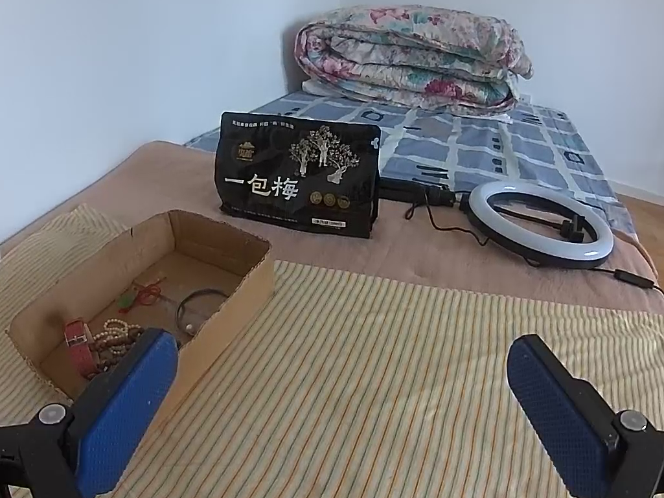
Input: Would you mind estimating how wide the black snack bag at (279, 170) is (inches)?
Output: About 5.9 in.
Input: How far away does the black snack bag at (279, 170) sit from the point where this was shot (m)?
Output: About 0.551 m.
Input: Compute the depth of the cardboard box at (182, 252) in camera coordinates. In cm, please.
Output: About 48.5 cm.
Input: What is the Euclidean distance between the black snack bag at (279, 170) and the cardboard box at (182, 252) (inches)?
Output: About 6.9 in.
